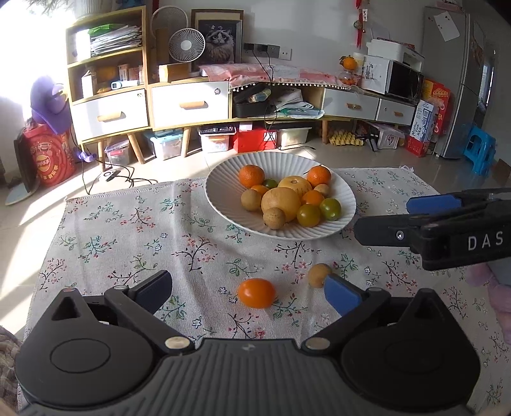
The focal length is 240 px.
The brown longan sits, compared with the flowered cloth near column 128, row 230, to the right in the photo.
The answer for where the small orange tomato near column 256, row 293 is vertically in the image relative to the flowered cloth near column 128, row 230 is down.
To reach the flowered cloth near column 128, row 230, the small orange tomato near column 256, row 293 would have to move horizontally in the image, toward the left.
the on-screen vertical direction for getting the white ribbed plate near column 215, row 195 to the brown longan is down
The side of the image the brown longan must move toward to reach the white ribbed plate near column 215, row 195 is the left.
